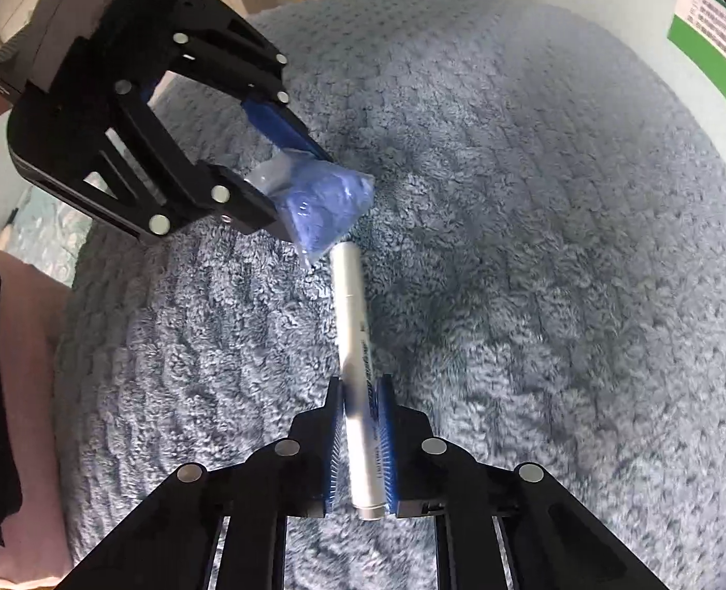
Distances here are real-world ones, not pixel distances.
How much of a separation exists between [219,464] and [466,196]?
16.5cm

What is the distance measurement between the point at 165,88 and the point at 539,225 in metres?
0.386

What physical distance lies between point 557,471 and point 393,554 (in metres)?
0.072

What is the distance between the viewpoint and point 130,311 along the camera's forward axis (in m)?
0.145

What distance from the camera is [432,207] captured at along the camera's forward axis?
0.141 metres

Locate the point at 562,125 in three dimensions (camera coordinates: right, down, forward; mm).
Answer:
(130, -112, 156)

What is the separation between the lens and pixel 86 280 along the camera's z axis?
0.161 meters

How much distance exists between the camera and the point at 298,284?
0.136 meters

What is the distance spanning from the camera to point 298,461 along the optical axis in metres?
0.072

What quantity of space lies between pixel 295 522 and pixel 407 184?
15.9 centimetres

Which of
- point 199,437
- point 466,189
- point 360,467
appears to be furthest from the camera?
point 466,189

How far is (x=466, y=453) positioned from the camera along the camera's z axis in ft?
0.237

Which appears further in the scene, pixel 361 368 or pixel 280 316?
pixel 280 316

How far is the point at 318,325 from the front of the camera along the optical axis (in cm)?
12.8

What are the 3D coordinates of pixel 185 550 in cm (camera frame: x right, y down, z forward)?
(-3.6, 5.1, 4.1)

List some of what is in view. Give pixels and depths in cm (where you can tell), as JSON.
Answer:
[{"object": "white marker pen", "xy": [356, 334], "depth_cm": 11.3}, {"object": "green-edged printed sheet", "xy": [717, 49]}]

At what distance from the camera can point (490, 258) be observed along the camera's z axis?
0.129 m
